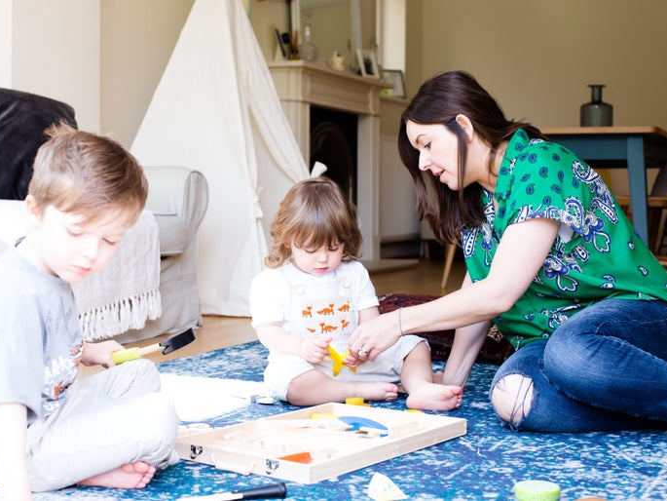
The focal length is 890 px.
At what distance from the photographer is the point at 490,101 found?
159 cm

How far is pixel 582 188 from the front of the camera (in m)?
1.54

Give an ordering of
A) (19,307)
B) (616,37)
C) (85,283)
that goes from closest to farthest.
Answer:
(19,307) → (85,283) → (616,37)

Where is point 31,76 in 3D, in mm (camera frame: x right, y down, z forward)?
(-1028, -592, 3041)

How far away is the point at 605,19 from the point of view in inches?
247

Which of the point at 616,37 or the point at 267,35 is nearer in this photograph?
the point at 267,35

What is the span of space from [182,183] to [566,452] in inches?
67.5

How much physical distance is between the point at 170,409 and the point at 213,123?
7.21ft

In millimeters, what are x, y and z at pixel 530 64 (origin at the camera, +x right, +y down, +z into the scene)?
(1432, -1350, 6480)

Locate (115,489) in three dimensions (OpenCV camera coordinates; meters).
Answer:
(-0.30, 0.33, 1.22)

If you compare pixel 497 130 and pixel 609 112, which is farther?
pixel 609 112

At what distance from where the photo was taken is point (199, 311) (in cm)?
291

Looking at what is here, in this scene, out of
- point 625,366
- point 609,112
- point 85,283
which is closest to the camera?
point 625,366

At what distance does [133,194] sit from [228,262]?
6.99 feet

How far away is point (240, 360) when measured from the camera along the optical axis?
2.29 m

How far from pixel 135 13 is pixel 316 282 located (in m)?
2.21

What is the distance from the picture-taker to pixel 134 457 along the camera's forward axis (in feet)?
3.95

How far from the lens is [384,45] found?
20.7 feet

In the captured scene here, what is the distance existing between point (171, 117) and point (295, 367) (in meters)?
1.84

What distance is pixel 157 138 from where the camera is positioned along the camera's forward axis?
3354 millimetres

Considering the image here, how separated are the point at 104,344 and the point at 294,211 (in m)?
0.61

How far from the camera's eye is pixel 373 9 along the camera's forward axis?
5.94 metres
